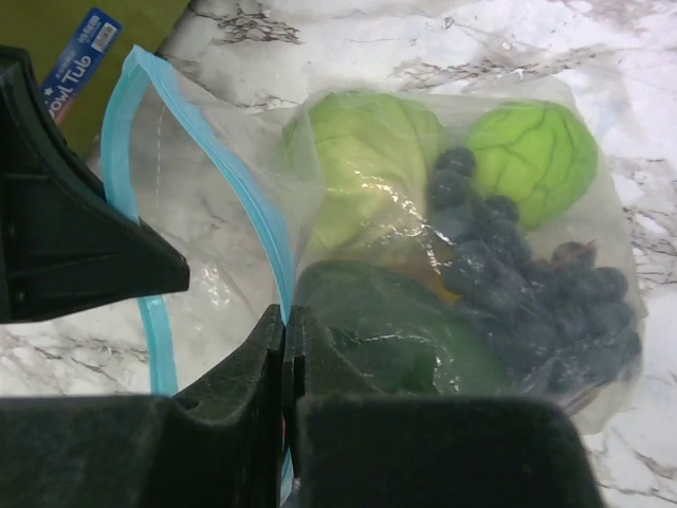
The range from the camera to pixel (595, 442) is 28 centimetres.
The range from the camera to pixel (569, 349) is 26 centimetres.
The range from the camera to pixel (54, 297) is 19 centimetres.
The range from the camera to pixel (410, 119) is 30 centimetres.
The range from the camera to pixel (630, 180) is 28 centimetres.
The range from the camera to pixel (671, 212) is 28 centimetres.
